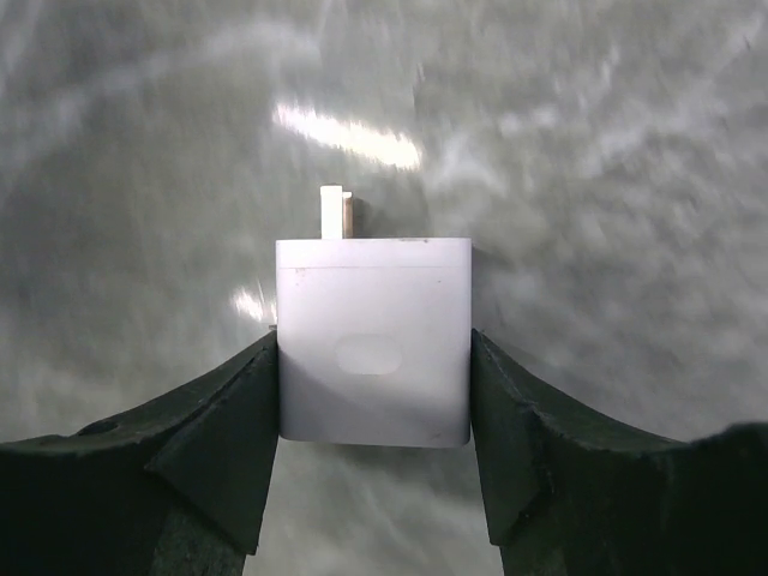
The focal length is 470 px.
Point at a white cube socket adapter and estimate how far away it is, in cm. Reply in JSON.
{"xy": [375, 311], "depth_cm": 12.4}
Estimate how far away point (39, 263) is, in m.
0.17
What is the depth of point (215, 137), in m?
0.16
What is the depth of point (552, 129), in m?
0.14
